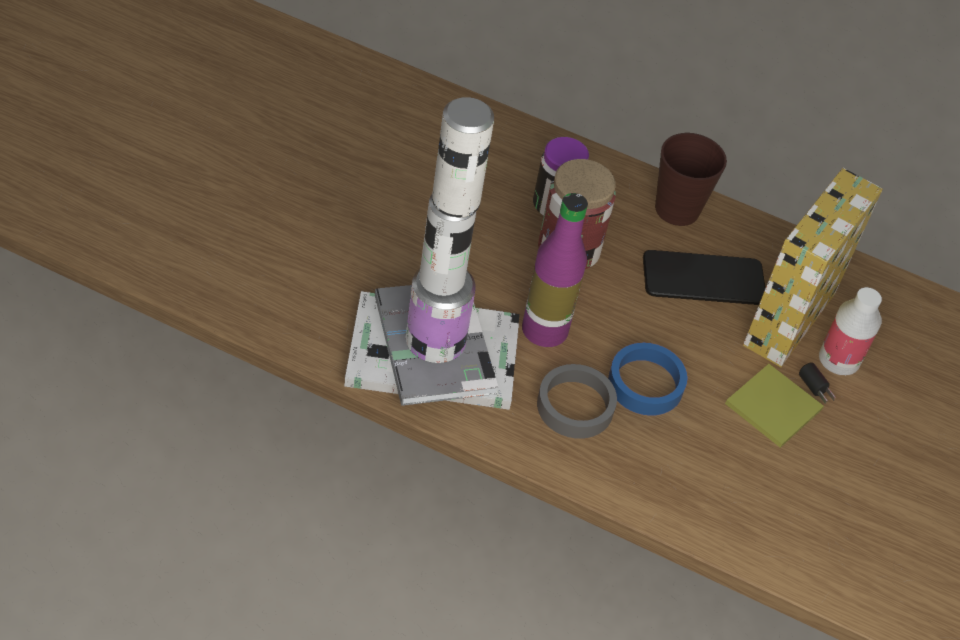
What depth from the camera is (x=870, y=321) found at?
72.86 inches

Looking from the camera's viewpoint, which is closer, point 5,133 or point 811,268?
point 811,268

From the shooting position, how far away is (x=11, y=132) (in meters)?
2.02

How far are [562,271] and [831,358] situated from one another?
0.38 meters

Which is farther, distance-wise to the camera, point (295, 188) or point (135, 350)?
point (135, 350)

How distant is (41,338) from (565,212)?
127.1 cm

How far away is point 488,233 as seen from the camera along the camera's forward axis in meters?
2.00

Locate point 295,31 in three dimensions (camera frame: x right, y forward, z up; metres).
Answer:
(-0.271, 2.219, 0.424)

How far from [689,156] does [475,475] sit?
772 millimetres

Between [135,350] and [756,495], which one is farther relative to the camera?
[135,350]

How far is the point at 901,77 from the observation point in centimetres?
338.0

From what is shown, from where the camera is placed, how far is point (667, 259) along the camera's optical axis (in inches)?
78.80

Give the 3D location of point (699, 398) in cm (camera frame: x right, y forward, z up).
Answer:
(27.2, 186.9, -9.7)

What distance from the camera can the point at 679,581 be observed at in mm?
2483

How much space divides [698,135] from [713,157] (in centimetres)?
3.6

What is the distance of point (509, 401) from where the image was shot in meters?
1.81

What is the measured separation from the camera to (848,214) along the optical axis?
1.81 meters
